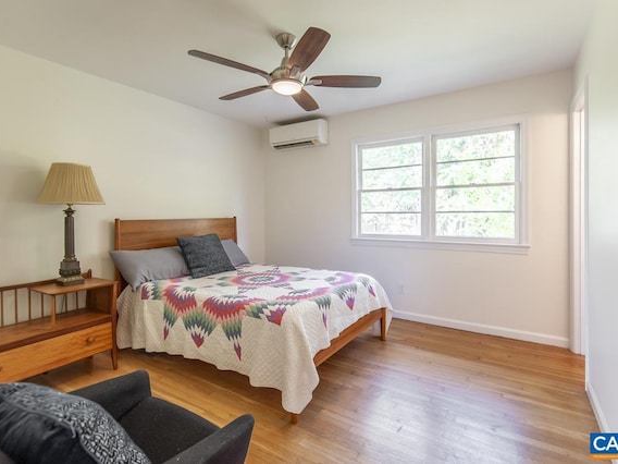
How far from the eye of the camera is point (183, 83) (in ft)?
10.5

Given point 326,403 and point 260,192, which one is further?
point 260,192

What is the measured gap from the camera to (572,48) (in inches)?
103

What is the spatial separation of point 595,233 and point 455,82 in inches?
76.8

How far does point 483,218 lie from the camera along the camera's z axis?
3.50 meters

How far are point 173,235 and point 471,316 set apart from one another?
3409 millimetres

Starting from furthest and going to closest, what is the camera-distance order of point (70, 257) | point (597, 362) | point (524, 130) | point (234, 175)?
point (234, 175) → point (524, 130) → point (70, 257) → point (597, 362)

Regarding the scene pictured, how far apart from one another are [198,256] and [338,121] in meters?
2.47

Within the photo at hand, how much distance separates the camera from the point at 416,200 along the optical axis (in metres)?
3.89

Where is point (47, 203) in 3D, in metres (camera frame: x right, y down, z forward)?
(-1.98, -0.22, 2.45)

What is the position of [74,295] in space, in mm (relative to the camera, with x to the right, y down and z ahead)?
(-2106, 571, 2904)

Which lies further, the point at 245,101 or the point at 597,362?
the point at 245,101

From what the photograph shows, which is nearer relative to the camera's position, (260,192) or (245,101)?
(245,101)

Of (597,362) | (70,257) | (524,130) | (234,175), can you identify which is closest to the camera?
(597,362)

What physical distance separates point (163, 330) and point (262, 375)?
1.11m

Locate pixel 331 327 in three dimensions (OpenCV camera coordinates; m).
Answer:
(0.17, 0.71, 2.45)

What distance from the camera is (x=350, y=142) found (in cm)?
421

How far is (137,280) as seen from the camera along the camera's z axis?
296 cm

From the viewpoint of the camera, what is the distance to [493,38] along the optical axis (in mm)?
2470

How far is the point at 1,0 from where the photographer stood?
1954 mm

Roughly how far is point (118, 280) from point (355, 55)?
3032 mm

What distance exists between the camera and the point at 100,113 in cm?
308

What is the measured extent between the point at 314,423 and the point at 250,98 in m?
3.21
